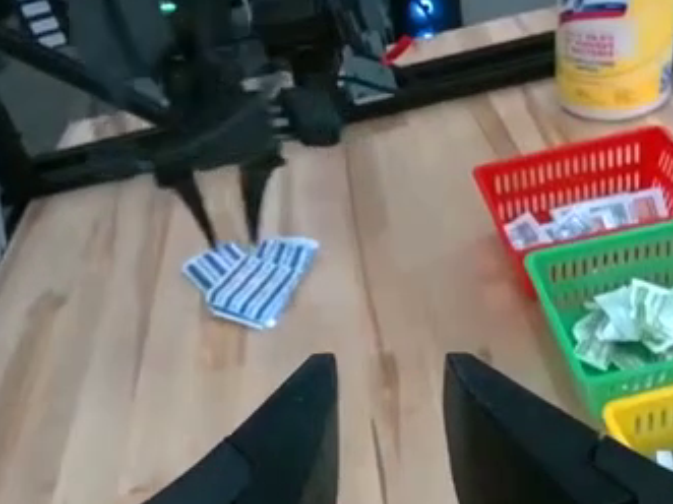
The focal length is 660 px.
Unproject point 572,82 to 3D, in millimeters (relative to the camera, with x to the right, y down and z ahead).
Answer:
(226, -162, 635)

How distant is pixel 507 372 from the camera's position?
437mm

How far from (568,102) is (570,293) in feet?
0.919

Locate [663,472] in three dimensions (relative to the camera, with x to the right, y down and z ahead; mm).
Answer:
(35, 23, 69)

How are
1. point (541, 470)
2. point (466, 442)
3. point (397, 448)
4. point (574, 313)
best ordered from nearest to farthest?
point (541, 470), point (466, 442), point (397, 448), point (574, 313)

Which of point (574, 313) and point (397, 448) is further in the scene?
point (574, 313)

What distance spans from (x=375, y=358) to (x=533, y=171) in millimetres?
199

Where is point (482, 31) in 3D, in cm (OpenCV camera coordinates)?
(18.4, -27.7, 83.9)

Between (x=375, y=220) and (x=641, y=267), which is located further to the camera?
(x=375, y=220)

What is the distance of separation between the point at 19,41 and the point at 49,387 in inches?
14.13

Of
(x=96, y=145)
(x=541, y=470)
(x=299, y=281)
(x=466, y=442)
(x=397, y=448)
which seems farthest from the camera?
(x=96, y=145)

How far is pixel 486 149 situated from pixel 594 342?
11.12 inches

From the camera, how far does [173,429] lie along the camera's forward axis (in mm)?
462

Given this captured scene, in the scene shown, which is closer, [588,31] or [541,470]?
[541,470]

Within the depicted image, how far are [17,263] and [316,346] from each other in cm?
36.9

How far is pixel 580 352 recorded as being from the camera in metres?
0.414

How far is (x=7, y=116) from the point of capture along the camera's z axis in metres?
0.726

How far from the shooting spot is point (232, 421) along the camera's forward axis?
457 millimetres

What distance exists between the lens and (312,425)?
0.260 ft

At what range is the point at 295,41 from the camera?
65.4 centimetres

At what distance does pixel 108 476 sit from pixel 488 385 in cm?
41.3

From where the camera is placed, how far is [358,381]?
46.0 centimetres

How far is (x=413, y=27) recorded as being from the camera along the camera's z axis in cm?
227.4
